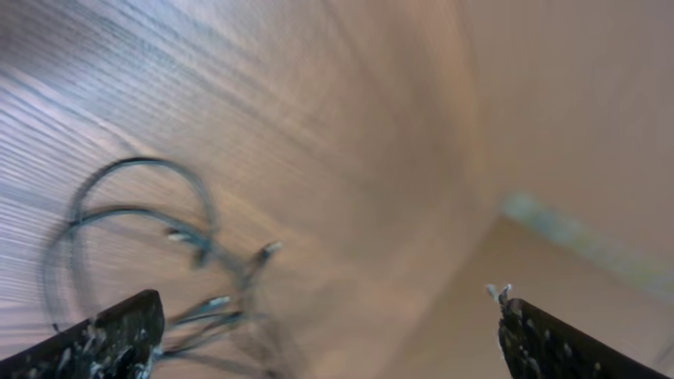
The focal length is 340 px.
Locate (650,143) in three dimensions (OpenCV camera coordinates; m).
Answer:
(0.425, -0.063, 0.462)

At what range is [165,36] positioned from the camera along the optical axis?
255mm

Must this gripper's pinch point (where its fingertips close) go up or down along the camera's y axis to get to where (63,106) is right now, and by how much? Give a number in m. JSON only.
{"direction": "up", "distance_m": 0.091}

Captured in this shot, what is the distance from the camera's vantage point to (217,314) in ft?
1.386

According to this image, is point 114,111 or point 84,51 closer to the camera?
point 84,51

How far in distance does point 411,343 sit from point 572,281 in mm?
443

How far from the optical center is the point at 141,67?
0.254 meters

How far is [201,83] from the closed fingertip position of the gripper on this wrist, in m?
0.255

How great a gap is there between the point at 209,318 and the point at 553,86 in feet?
1.843

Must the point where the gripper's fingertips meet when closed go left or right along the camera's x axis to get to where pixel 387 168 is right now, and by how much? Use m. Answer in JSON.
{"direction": "right", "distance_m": 0.074}

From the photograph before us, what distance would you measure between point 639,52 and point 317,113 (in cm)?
35.0

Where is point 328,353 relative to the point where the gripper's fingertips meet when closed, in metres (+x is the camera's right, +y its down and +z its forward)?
(-0.019, 0.285, 0.570)

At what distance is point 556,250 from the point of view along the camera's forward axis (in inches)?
34.61

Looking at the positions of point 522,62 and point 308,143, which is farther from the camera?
point 522,62

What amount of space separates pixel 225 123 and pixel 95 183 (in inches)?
4.54

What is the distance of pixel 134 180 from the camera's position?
0.287 meters

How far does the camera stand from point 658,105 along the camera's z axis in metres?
0.403

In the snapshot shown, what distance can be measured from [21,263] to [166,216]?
0.107 metres

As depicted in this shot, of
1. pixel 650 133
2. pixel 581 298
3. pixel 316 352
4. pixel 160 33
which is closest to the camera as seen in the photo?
pixel 160 33

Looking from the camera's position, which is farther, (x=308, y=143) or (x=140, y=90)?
(x=308, y=143)

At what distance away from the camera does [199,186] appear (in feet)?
1.080

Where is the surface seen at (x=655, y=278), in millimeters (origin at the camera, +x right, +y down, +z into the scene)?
(714, 199, 763)

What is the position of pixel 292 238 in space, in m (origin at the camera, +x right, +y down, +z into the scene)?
(-0.060, 0.063, 0.448)

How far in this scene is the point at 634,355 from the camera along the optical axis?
0.729m

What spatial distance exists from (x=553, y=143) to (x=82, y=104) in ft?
2.233

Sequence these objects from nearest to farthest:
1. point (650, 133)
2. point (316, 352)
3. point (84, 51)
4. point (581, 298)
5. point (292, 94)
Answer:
point (84, 51) < point (292, 94) < point (650, 133) < point (316, 352) < point (581, 298)

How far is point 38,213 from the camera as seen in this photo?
0.253 meters
